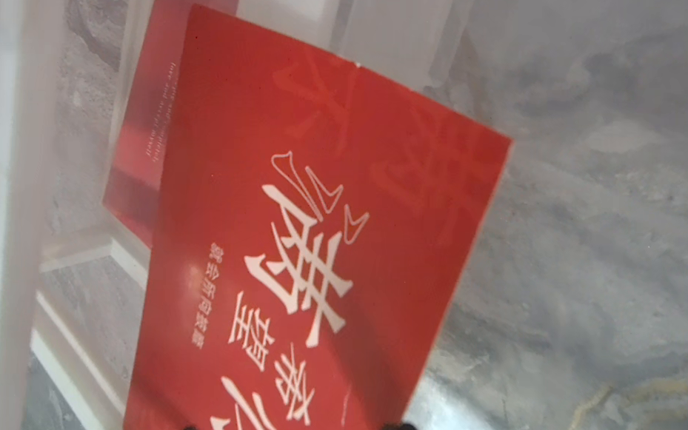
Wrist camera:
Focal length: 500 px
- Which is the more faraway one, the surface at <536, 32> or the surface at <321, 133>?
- The surface at <536, 32>, I'd say.
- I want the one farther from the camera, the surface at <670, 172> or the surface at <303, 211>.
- The surface at <670, 172>, it's more distant.
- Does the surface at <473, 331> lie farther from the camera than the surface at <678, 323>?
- Yes.
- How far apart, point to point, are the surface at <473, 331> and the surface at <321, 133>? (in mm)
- Somewhere around 111 mm.
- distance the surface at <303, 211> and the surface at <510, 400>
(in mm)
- Looks like 117 mm.
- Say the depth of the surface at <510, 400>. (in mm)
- I'd estimate 181 mm.
